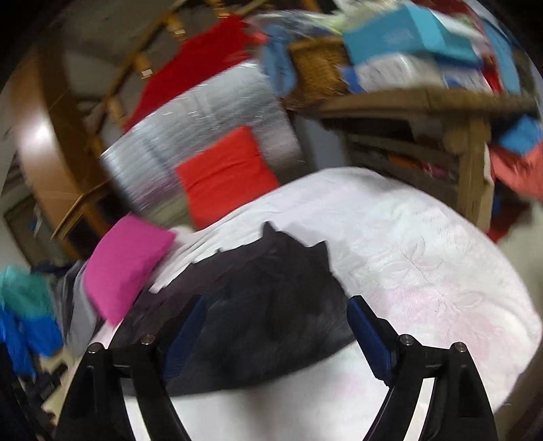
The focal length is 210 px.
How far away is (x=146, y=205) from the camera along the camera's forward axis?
1.002 m

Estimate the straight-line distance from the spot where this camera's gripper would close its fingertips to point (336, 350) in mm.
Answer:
153

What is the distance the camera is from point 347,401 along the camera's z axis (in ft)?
0.575

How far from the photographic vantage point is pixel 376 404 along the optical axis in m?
0.156

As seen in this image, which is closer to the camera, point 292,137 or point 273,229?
point 273,229

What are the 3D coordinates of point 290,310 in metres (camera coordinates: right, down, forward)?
(0.020, 0.091, 0.255)

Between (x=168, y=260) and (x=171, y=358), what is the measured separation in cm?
66.0

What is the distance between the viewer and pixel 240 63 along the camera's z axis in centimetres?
69.4

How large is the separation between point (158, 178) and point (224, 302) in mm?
935

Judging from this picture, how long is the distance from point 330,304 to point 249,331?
0.354 feet

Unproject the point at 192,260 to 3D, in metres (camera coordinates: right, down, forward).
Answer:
(-0.255, 0.065, 0.608)

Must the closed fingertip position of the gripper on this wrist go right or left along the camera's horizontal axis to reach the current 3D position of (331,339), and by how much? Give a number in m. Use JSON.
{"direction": "right", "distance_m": 0.063}

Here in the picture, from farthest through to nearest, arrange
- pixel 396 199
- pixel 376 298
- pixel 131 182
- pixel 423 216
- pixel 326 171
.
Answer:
pixel 131 182 > pixel 326 171 > pixel 396 199 > pixel 423 216 > pixel 376 298

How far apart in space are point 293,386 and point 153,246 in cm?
55.4

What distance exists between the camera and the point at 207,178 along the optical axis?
34.41 inches

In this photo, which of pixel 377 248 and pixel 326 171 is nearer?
pixel 377 248

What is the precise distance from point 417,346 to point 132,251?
27.88 inches

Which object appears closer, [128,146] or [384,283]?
[384,283]

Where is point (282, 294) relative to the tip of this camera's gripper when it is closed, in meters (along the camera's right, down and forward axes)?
(0.009, 0.041, 0.155)

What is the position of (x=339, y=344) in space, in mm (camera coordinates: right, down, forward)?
(77, 126, 218)

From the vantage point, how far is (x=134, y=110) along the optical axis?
0.796 metres

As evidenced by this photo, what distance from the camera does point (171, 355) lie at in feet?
0.220

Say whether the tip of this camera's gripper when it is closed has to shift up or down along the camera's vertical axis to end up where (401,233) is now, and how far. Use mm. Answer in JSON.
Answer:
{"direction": "up", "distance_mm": 47}

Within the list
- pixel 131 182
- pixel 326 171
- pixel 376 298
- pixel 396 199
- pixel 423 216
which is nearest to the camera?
pixel 376 298

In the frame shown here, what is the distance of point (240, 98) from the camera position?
80.5 cm

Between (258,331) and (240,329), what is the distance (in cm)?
2.9

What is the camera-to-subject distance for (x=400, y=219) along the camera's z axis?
1.217 feet
